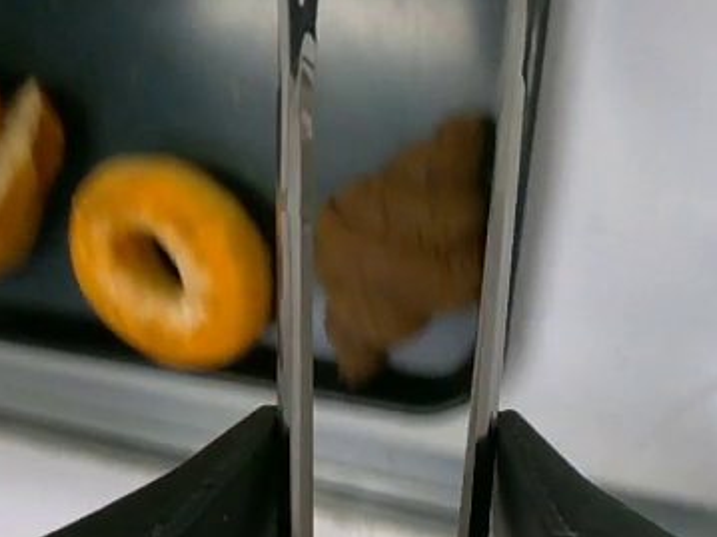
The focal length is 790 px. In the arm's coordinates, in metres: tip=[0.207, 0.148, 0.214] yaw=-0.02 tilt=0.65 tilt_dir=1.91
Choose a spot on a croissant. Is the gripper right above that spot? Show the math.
Croissant: at (396, 252)
Where the gripper would land: (527, 249)
Error right in the picture ≈ -0.044 m
Error up in the picture ≈ 0.005 m
Picture right, in the arm's axes = (cos(yaw), sin(yaw)) = (cos(-0.02), sin(-0.02)) = (1.000, -0.020)
Picture up, in the arm's axes = (-sin(yaw), cos(yaw)) = (0.020, 1.000)
Move = error right * picture right + error up * picture up = -0.044 * (1.000, -0.020) + 0.005 * (0.020, 1.000) = (-0.044, 0.006) m
Goal = tip + move = (0.207, 0.148) + (-0.044, 0.006) = (0.163, 0.154) m
Length of the move = sqrt((-0.044)^2 + 0.006^2) = 0.044 m
Lined up (within 0.02 m)? 0.044 >= 0.02, so no
